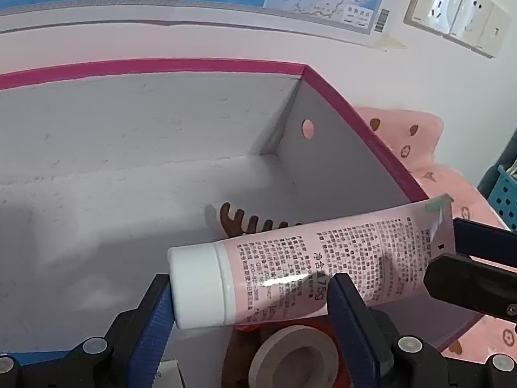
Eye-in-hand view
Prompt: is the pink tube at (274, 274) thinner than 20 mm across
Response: No.

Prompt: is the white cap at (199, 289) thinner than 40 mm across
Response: Yes.

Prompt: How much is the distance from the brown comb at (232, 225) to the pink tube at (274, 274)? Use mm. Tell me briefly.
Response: 132 mm or so.

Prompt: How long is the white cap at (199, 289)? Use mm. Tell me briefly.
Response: around 30 mm

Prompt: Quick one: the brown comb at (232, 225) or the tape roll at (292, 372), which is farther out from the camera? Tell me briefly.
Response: The brown comb is deeper.

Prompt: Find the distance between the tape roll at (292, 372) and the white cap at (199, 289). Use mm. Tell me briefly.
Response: That's roughly 120 mm.

